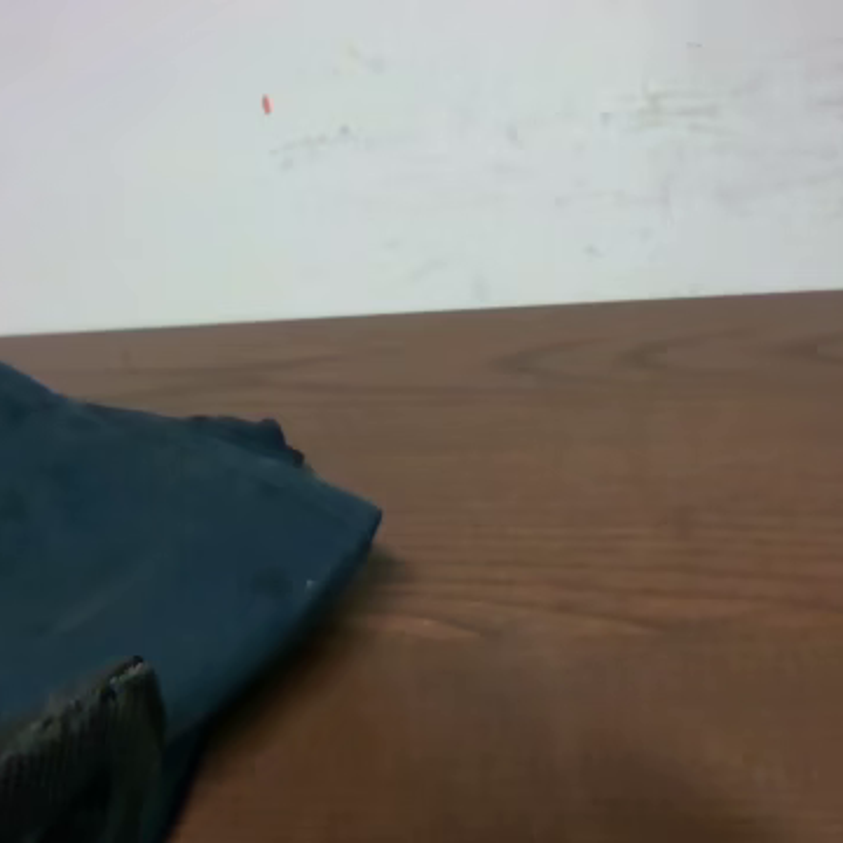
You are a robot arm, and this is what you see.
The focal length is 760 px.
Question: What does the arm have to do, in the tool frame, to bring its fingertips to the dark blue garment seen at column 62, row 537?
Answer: Left: 17.6 centimeters; down: 9.4 centimeters; forward: 16.8 centimeters

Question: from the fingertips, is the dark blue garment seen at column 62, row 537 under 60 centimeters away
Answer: Yes

